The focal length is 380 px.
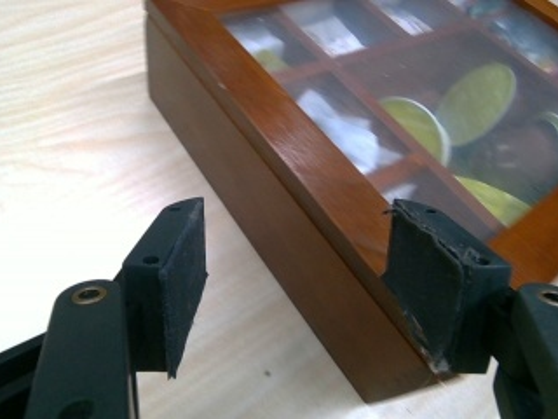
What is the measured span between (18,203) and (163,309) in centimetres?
13.2

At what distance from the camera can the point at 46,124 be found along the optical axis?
0.619 feet

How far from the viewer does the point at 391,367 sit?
4.92 inches

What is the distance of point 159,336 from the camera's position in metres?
0.072

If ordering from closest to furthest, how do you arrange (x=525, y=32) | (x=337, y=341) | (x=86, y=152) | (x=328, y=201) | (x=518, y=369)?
1. (x=518, y=369)
2. (x=328, y=201)
3. (x=337, y=341)
4. (x=86, y=152)
5. (x=525, y=32)

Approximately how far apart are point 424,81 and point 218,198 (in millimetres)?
121

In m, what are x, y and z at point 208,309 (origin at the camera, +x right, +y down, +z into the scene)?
(-0.029, 0.042, 0.156)

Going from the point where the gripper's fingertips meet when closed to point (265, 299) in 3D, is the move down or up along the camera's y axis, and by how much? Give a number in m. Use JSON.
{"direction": "down", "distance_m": 0.031}

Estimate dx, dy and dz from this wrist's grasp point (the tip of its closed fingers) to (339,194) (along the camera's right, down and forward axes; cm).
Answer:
(1.4, -1.3, 1.3)

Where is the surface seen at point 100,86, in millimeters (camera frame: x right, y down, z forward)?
(-102, -70, 212)

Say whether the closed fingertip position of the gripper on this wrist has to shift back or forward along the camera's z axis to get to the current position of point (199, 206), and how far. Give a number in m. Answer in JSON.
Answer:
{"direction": "back", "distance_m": 0.019}

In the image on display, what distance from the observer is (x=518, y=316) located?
0.066 meters

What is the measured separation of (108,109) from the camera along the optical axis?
20.4 cm

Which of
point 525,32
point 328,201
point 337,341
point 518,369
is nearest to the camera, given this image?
point 518,369

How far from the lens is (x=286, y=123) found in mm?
141

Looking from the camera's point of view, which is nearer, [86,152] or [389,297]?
[389,297]

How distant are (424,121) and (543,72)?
0.354 feet

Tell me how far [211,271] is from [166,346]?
0.305ft

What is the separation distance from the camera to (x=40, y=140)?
183 mm

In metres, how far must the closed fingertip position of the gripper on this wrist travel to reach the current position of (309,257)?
0.029

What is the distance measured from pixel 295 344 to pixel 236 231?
0.058 m

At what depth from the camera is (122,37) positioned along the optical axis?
240 millimetres

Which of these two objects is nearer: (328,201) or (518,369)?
(518,369)

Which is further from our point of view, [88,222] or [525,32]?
[525,32]

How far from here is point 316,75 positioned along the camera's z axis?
0.586 feet

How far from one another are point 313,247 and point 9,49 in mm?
212

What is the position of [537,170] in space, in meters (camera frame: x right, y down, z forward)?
(0.117, -0.018, 0.175)
